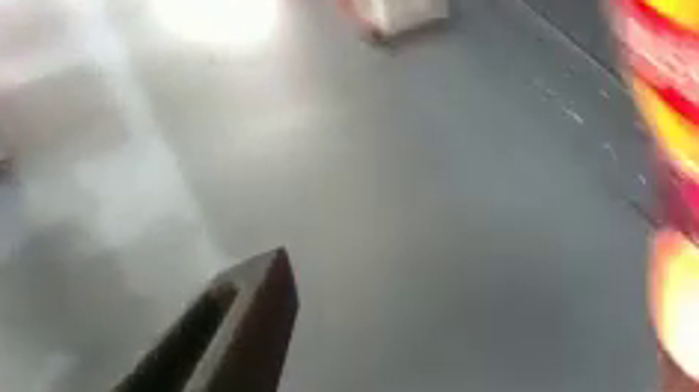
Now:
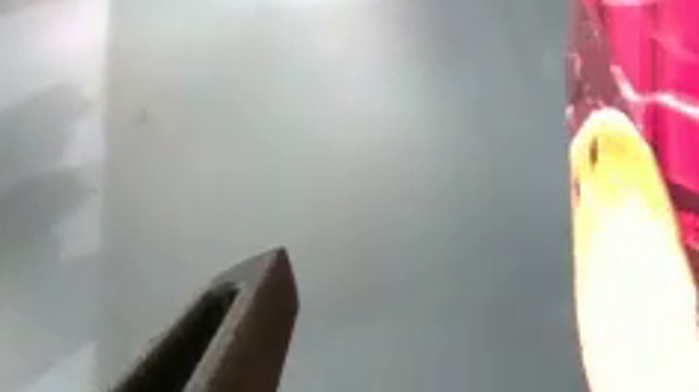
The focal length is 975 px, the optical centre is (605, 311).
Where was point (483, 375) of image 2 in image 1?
[553, 374]
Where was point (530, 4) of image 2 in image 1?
[505, 117]
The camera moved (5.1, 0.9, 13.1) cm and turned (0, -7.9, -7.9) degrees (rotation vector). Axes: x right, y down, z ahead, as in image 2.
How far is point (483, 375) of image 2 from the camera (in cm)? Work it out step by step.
Same point in image 1: (553, 374)
Lens distortion: small
Without the rotation = (553, 374) rotated by (0, 7.9, 7.9) degrees = (679, 376)
Disparity in x = 679 - 483 = 196 px
Pixels from centre = 679 - 605 = 74 px
Depth = (focal length * move right - pixels from centre * move ahead) / disparity = (975 * 5.1 - 74 * 13.1) / 196 = (4972.5 - 969.4) / 196 = 4003.1 / 196 = 20.4 cm
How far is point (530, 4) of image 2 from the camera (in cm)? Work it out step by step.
Same point in image 1: (505, 117)
Lens distortion: small
Without the rotation = (505, 117) rotated by (0, 7.9, 7.9) degrees = (667, 115)
Disparity in x = 667 - 530 = 137 px
Pixels from centre = 667 - 605 = 62 px
Depth = (focal length * move right - pixels from centre * move ahead) / disparity = (975 * 5.1 - 62 * 13.1) / 137 = (4972.5 - 812.2) / 137 = 4160.3 / 137 = 30.4 cm
